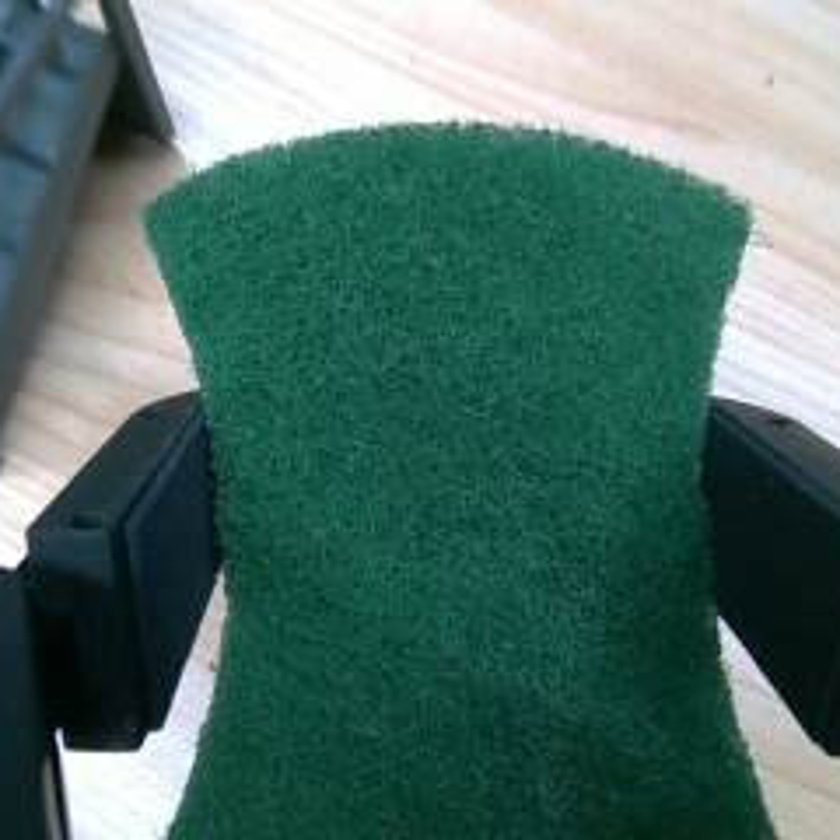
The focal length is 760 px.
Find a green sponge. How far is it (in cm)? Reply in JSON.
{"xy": [449, 285], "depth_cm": 7.9}
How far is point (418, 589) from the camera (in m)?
0.081
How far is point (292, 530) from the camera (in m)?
0.083
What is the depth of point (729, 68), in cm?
20.6
